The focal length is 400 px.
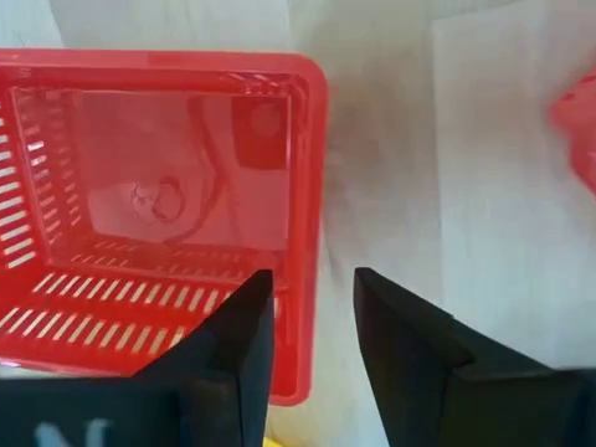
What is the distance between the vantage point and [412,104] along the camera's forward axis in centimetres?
14.9

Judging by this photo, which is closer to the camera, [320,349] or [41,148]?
[41,148]

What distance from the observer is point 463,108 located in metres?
0.148

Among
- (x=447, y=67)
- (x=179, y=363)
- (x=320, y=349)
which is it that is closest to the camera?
(x=179, y=363)

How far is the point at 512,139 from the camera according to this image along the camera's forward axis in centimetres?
15.0

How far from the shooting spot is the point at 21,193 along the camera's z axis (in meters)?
0.165

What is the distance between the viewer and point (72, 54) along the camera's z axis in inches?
3.93

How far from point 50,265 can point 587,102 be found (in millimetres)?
226

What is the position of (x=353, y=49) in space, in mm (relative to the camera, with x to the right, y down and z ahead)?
(20, -63, 145)

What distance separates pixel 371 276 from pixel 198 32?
113 millimetres

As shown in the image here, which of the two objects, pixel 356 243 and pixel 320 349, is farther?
pixel 320 349

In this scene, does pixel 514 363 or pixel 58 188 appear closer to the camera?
pixel 514 363

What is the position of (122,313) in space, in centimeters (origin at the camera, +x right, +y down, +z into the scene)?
(-7.3, 3.7, 16.2)

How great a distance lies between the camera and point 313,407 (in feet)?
0.678

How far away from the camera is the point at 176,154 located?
0.162m

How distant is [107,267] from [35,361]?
50 mm

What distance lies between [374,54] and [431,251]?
0.081 metres

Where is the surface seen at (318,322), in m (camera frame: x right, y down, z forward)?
(0.009, 0.046, 0.187)

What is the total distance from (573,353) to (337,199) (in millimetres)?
123

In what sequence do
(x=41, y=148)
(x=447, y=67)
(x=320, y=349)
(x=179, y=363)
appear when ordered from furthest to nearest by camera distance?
(x=320, y=349) → (x=41, y=148) → (x=447, y=67) → (x=179, y=363)

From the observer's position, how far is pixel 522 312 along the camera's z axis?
0.173 meters

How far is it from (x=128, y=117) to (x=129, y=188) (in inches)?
1.20

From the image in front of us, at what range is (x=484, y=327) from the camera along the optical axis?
0.178m
